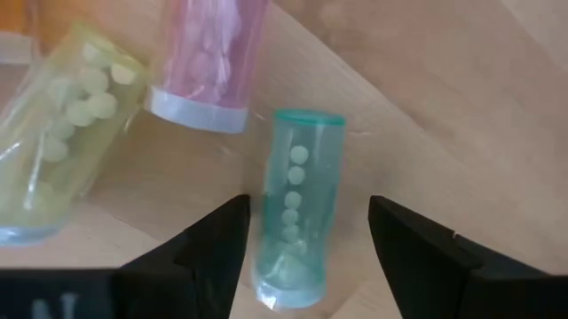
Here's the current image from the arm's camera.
Prompt: Depth check: which is nearer the camera, the spot at pixel (493,238) or the spot at pixel (156,143)? Reply in plain English.
Response: I'd say the spot at pixel (156,143).

Prompt: What's the distance from my viewpoint to the spot at pixel (232,276)? [inches] Reply in plain English.
Response: Approximately 3.3in.

Prompt: Please report the distance between the lens and the green bottle at (299,206). [inches] Reply in plain English.
Response: That's 4.1in.

Prompt: Where along the depth axis is the spot at pixel (123,177), counting from the camera? [inches] Reply in plain English.
Response: 4.0in or so.

Prompt: Could you estimate how far the spot at pixel (227,135) is from the camera? [inches] Reply in plain English.
Response: I'd estimate 4.0in.

Prompt: please estimate depth for the spot at pixel (270,189)
[inches] Reply in plain English.
Response: Somewhere near 4.2in.

